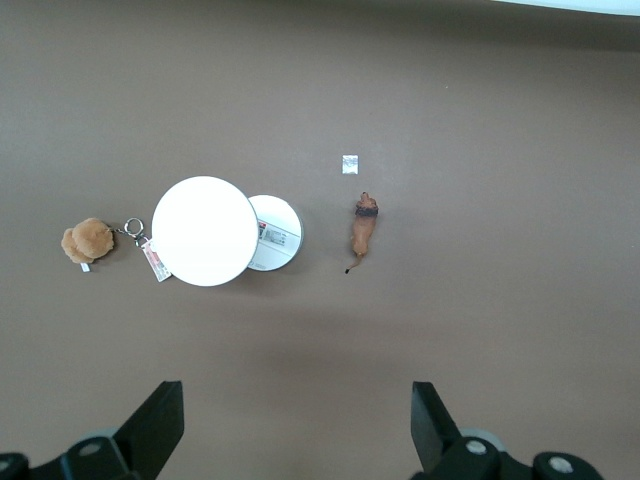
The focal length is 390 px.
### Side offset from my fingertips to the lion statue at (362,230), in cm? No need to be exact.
right by 7

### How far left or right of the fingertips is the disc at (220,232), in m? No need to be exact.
left by 0.10

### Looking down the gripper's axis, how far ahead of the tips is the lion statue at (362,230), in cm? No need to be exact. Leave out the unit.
42

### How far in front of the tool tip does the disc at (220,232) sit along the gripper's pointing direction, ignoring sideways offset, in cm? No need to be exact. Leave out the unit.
25

